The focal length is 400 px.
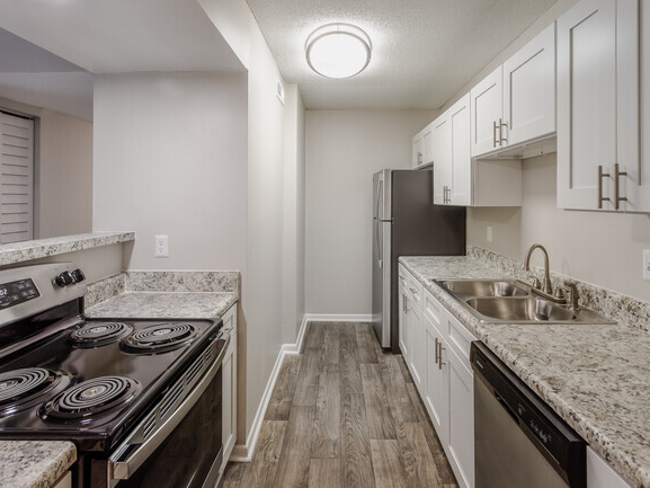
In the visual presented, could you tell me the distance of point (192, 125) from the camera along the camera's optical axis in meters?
2.11

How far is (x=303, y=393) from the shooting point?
2.98m

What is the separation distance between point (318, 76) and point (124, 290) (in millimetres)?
2387

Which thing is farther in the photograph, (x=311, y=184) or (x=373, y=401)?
(x=311, y=184)

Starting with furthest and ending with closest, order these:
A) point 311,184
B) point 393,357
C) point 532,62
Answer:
point 311,184 → point 393,357 → point 532,62

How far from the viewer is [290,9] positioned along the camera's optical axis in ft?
7.63

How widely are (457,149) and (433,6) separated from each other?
97 centimetres

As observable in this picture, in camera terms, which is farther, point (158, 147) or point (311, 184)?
point (311, 184)

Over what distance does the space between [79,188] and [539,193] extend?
176 inches

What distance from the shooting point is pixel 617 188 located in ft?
3.96

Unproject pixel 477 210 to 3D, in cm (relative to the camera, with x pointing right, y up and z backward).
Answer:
(132, 29, -345)

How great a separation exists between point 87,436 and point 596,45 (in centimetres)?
183

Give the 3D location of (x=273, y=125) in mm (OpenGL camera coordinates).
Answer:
(-390, 886, -2972)

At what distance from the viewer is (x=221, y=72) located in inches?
82.7

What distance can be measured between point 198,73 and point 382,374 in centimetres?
260

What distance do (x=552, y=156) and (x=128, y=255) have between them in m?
2.42

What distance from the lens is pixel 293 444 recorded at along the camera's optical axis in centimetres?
234

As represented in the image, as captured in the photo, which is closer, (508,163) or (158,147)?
(158,147)

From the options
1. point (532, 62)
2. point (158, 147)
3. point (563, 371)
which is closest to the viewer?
point (563, 371)

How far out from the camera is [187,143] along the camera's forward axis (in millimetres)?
2118

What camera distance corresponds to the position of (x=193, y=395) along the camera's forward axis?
1.32 meters

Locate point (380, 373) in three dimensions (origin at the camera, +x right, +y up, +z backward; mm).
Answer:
(464, -1091, -3339)

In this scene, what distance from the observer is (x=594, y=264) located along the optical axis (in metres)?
1.88
